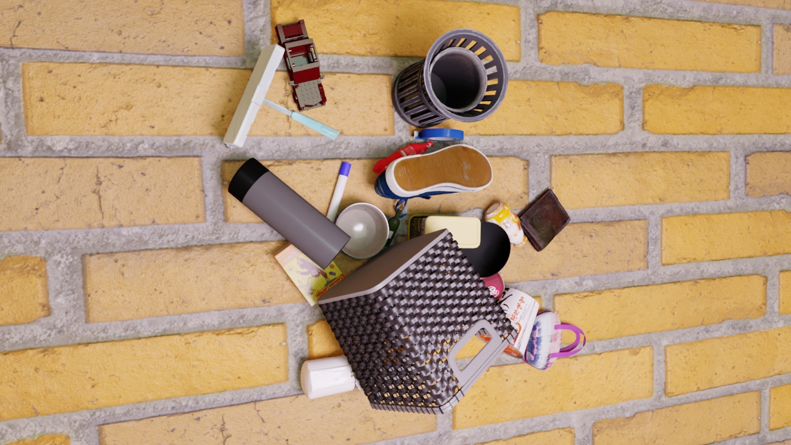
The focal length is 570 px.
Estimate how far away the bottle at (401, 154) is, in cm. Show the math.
Edge pixels: (372, 170), (432, 141)
Actual span ~ 14.0 cm
Span in pixels = sqrt((432 - 372)**2 + (170 - 141)**2) = 67 px
Depth = focal length * actual span / span in pixels = 570 * 14.0 / 67 = 119.1 cm
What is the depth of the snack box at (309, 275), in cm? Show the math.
Edge pixels: (290, 244), (325, 292)
Actual span ~ 12.1 cm
Span in pixels = sqrt((325 - 290)**2 + (292 - 244)**2) = 59 px
Depth = focal length * actual span / span in pixels = 570 * 12.1 / 59 = 116.9 cm
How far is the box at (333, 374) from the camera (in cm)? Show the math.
Edge pixels: (300, 385), (353, 374)
Actual span ~ 11.2 cm
Span in pixels = sqrt((353 - 300)**2 + (385 - 374)**2) = 54 px
Depth = focal length * actual span / span in pixels = 570 * 11.2 / 54 = 118.2 cm
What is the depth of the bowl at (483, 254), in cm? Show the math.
Edge pixels: (504, 229), (474, 270)
Actual span ~ 11.1 cm
Span in pixels = sqrt((504 - 474)**2 + (270 - 229)**2) = 51 px
Depth = focal length * actual span / span in pixels = 570 * 11.1 / 51 = 124.1 cm
